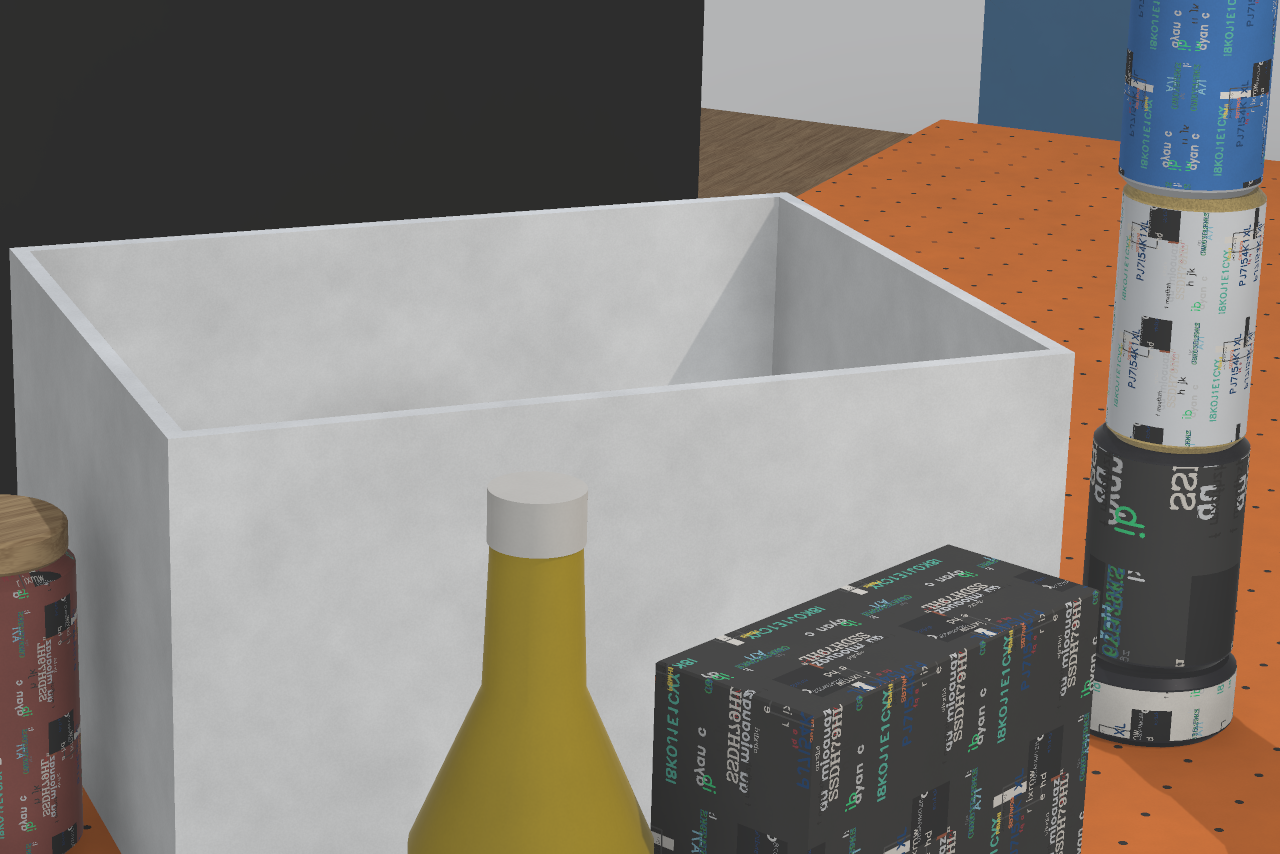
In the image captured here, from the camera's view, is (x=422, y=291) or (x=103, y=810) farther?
(x=422, y=291)

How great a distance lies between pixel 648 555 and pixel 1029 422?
0.182 meters

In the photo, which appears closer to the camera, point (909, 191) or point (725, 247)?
point (725, 247)

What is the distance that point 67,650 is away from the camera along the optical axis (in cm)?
137.2

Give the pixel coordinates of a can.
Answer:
(1184, 320)

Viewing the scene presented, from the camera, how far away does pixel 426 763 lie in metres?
1.341

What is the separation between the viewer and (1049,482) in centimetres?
141.6

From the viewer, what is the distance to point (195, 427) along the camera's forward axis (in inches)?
61.91

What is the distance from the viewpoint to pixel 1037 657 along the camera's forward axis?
3.485ft

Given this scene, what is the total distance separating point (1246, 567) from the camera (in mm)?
1791

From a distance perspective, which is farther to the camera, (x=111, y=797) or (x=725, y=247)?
(x=725, y=247)

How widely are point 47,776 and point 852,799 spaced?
494mm

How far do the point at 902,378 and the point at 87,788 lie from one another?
415 mm

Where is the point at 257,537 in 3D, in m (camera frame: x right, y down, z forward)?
(-0.151, 0.044, 1.282)

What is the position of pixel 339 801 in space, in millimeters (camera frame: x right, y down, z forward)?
(-123, 154, 1331)

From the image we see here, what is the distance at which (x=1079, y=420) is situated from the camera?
2.038 metres

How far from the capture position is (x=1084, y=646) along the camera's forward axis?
3.554ft

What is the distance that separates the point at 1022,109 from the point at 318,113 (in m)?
1.279
